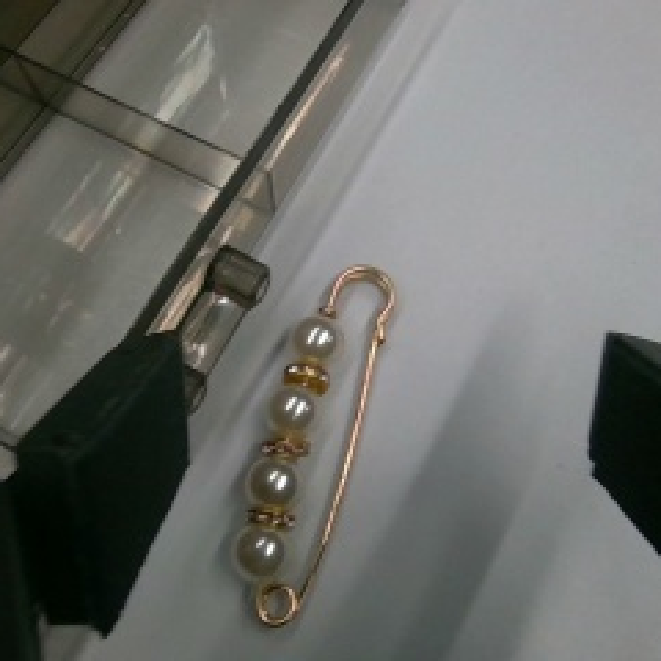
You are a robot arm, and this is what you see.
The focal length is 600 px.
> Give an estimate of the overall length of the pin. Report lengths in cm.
7.8
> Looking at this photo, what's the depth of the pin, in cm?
12.9
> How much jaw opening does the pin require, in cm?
1.7
